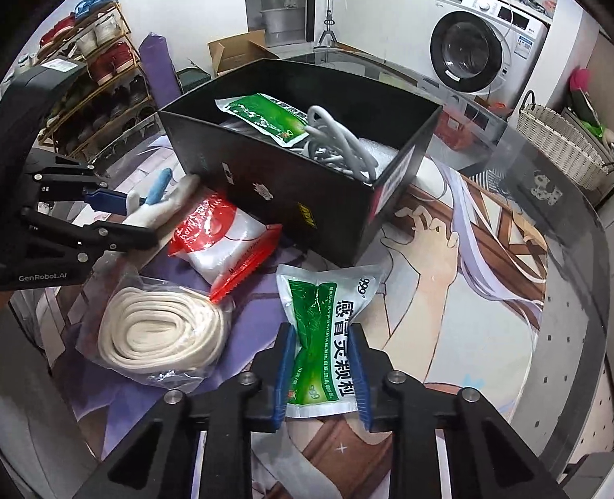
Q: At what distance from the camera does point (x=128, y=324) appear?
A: Looks like 11.8 cm.
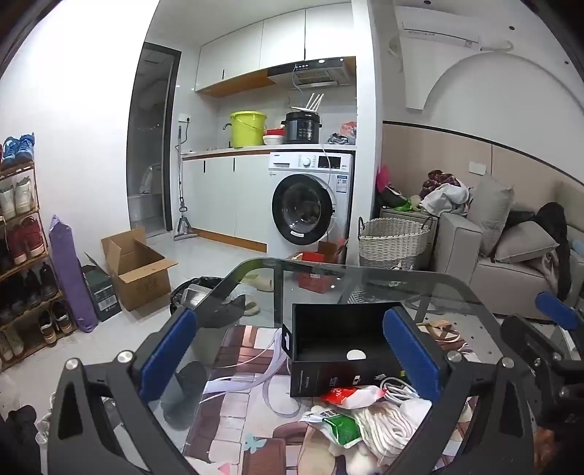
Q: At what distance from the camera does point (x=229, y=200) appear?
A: Looks like 194.0 cm.
